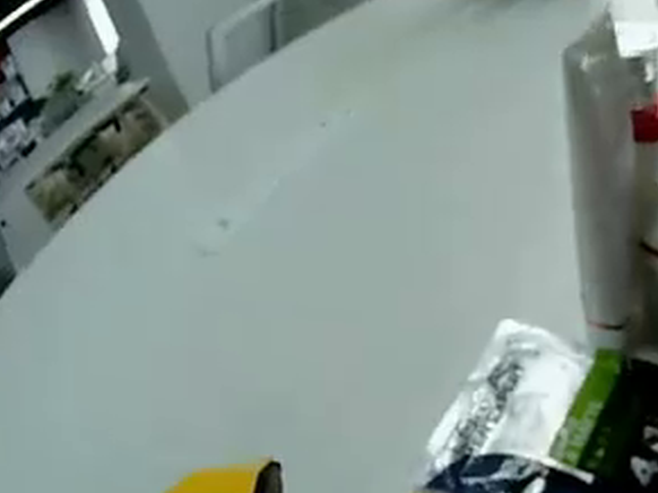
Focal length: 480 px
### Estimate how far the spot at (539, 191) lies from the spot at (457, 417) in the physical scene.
20.8 cm

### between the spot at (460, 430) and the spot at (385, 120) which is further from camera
the spot at (385, 120)

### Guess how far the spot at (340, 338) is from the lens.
34.1 cm

